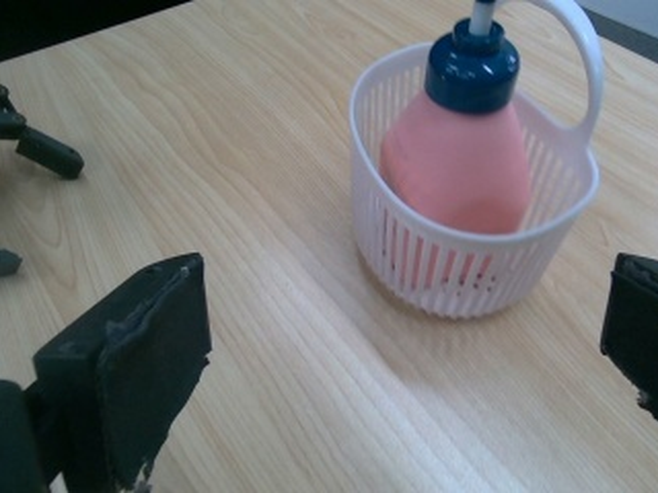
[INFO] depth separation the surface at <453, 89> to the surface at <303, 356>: 2.8 inches
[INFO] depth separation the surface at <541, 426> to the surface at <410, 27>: 9.1 inches
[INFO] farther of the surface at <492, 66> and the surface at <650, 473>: the surface at <650, 473>
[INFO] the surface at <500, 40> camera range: 6.6 inches
